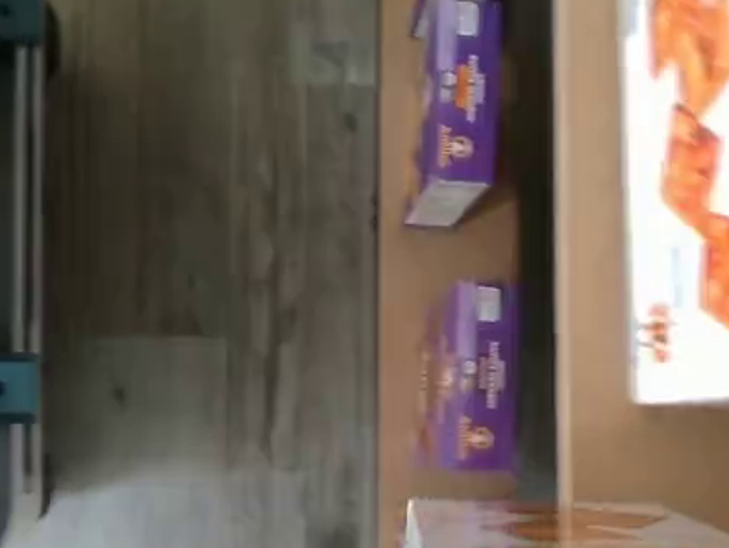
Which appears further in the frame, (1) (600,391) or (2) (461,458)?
(2) (461,458)

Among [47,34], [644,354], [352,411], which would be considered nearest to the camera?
[644,354]

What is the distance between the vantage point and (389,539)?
0.98 m

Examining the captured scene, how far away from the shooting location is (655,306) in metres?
0.32

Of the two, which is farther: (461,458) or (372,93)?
(372,93)

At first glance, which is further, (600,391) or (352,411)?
(352,411)

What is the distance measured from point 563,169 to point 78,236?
30.86 inches

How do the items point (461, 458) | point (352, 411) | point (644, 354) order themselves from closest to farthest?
point (644, 354), point (461, 458), point (352, 411)

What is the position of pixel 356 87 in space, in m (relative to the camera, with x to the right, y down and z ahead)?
(-0.008, -0.183, 1.111)

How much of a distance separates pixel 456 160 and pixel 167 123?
0.38 metres

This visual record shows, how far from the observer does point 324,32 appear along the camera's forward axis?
1.12 m

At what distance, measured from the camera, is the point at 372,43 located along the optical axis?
3.680 feet

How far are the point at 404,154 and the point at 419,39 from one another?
0.360ft

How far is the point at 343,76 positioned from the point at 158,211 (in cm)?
22.3

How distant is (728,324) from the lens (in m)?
0.27

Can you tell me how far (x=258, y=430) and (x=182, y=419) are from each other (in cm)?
7.0

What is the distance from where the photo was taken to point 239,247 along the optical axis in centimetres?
107.8

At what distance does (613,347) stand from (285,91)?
31.42 inches

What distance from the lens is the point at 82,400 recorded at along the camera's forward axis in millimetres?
1044

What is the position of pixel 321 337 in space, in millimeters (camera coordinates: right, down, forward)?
(-42, 61, 1070)

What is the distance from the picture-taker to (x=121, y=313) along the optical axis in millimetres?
1059

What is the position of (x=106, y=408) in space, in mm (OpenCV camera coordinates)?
(-237, 124, 1045)

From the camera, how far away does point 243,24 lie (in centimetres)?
111.1
